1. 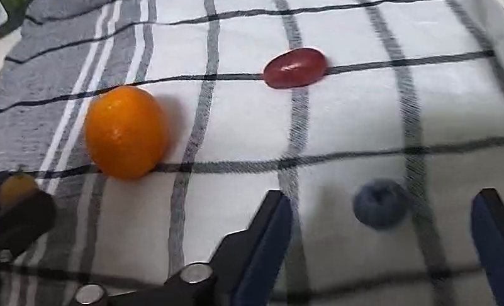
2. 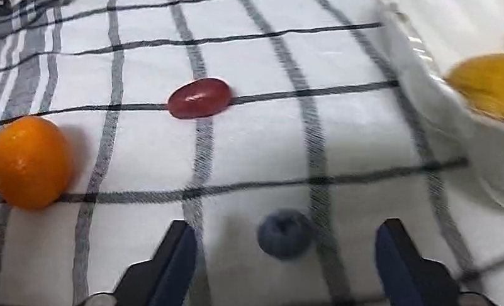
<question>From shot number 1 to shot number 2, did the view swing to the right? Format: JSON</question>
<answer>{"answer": "yes"}</answer>
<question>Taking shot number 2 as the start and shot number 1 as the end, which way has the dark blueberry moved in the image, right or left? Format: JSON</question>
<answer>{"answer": "right"}</answer>
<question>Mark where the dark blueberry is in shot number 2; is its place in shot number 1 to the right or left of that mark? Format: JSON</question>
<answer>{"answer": "right"}</answer>
